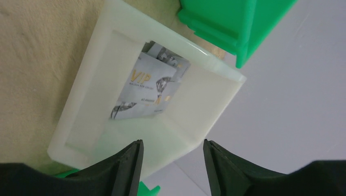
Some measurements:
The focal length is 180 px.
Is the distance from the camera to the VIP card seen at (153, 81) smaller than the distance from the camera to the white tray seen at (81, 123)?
no
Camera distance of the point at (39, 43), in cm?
It's 10.7 cm away.
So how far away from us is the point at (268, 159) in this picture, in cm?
Looks like 33.3 cm.
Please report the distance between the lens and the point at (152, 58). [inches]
It's 6.8 in away.
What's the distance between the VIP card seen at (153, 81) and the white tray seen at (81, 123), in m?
It comes to 0.090 m.
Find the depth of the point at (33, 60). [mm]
The camera is 111 mm from the point at (33, 60).
